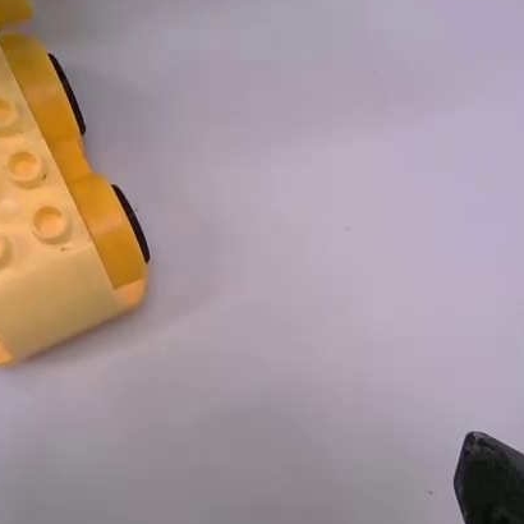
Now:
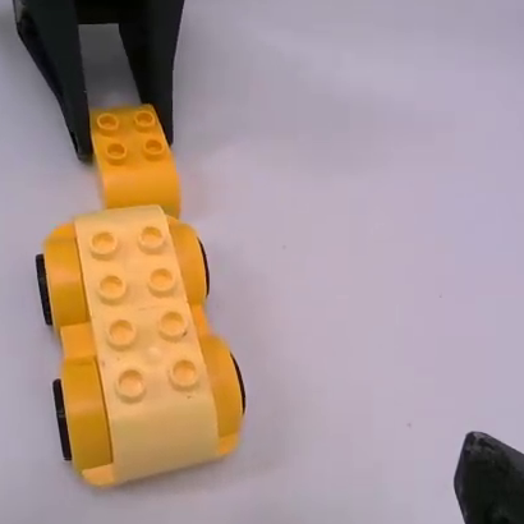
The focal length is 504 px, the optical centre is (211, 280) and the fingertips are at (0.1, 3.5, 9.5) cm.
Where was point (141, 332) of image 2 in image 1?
out of view
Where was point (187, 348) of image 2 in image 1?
[49, 192]
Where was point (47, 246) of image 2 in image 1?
out of view
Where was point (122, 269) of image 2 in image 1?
out of view
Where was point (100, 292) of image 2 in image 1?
out of view
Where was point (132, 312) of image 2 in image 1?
out of view
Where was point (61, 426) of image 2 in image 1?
out of view
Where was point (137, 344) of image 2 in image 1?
out of view
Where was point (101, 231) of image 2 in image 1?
out of view
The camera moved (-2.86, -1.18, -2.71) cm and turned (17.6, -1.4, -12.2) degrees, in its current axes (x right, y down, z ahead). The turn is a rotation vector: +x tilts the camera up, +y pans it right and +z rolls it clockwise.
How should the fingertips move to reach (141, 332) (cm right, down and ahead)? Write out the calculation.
Match in image 1: out of view, so can't triangulate
Depth by eye ~ 15.6 cm
Right of the camera = (x - centre x) * depth / focal length = (141 - 211) * 15.6 / 504 = -2.2 cm
Down from the camera = (y - centre y) * depth / focal length = (332 - 280) * 15.6 / 504 = 1.6 cm
Offset = (right, down, depth) - fingertips = (-2.2, 1.6, 15.6) - (0.1, 3.5, 9.5) = (-2.3, -1.9, 6.1) cm
Between the fingers? no
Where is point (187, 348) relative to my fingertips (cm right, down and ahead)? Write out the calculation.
Match in image 1: (49, 192)
Lens distortion: small
With the camera's turn undone = (49, 192) rotated by (-17.6, 1.4, 12.2) degrees = (70, 317)
Parallax in x = 70 - 187 = -117 px
Pixels from centre = 70 - 211 = -141 px
Depth = (focal length * move right - pixels from centre * move ahead) / parallax = (504 * (-2.86) - (-141) * (-2.71)) / (-117) = (-1441.44 - 382.11) / (-117) = -1823.55 / (-117) = 15.6 cm
Right of the camera = (x - centre x) * depth / focal length = (187 - 211) * 15.6 / 504 = -0.7 cm
Down from the camera = (y - centre y) * depth / focal length = (348 - 280) * 15.6 / 504 = 2.1 cm
Offset = (right, down, depth) - fingertips = (-0.7, 2.1, 15.6) - (0.1, 3.5, 9.5) = (-0.8, -1.4, 6.1) cm
Between the fingers? no
